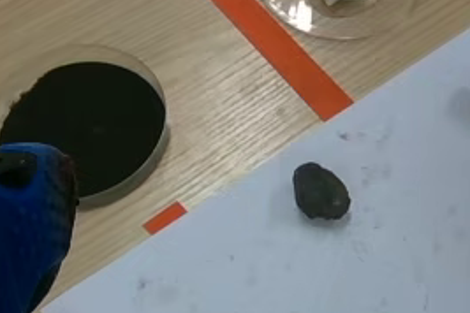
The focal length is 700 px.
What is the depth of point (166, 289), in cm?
30.6
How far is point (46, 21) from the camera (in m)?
0.376
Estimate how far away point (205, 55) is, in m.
0.368
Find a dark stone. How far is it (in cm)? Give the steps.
Position in the image: (319, 192)
Opposite edges: (294, 190), (347, 190)
Size in pixels = 347 − 294 = 53 px
Real size ≈ 2.4 cm
Distance from the camera = focal length × real size ÷ size in pixels = 700 × 2.4 ÷ 53 = 31.7 cm
